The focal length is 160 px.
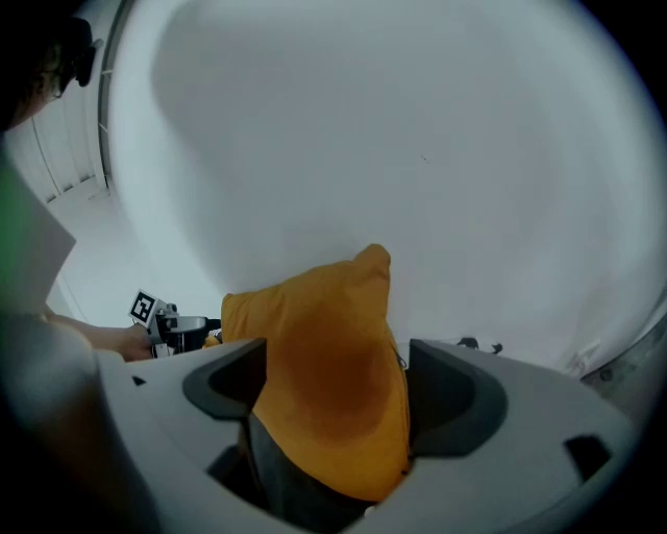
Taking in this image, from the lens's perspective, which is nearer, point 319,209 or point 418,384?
point 418,384

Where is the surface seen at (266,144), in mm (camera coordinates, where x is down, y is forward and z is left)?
(-120, 127, 68)

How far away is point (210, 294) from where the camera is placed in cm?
39.9

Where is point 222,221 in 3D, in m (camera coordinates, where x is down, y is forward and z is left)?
(-0.069, 0.212, 0.175)

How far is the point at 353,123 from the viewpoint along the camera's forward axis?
96mm

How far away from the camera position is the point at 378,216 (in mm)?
132

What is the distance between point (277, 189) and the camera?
15.1cm

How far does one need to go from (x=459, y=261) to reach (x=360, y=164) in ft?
0.405

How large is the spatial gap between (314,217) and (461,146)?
14.0 cm

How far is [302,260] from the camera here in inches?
7.59

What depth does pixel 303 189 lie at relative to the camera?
0.142m

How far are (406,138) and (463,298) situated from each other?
0.164 metres

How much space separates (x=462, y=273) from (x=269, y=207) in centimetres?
21.6

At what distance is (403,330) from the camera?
19.6 centimetres

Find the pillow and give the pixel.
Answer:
(328, 385)

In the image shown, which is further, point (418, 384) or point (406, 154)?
point (406, 154)

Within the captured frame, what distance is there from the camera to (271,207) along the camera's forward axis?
0.545 feet

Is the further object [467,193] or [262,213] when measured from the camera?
[262,213]
